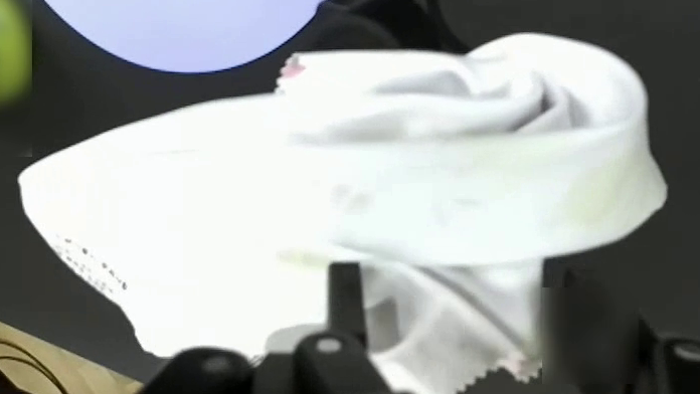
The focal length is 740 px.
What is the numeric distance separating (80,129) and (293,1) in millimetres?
189

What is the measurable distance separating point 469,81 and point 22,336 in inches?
77.83

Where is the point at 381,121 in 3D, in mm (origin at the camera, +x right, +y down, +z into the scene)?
(7, -17, 164)

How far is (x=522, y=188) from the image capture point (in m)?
0.163

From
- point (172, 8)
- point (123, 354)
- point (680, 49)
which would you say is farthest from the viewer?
point (123, 354)

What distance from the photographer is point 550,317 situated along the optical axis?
17.4cm

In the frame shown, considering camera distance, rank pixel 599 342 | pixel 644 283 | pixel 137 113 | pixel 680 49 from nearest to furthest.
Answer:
pixel 599 342 < pixel 680 49 < pixel 644 283 < pixel 137 113

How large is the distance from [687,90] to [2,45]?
40.3 centimetres

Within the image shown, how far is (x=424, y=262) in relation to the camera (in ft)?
0.544

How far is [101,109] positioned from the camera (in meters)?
0.493

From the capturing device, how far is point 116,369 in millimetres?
591

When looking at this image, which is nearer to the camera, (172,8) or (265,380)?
(265,380)

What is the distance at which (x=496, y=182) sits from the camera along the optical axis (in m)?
0.162

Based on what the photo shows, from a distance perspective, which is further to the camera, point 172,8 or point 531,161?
point 172,8

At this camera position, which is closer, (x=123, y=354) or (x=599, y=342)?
(x=599, y=342)

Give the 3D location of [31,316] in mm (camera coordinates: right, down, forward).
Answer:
(-264, 99, 602)

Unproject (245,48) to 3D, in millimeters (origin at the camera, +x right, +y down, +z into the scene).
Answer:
(-61, -87, 437)

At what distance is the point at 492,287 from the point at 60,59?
40.5 cm

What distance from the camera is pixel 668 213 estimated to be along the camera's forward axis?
391 millimetres

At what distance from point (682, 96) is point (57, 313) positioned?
0.480 metres

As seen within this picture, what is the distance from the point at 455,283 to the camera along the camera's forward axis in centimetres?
17.0

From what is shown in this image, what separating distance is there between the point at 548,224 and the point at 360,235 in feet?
0.140

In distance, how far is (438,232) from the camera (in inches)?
6.47
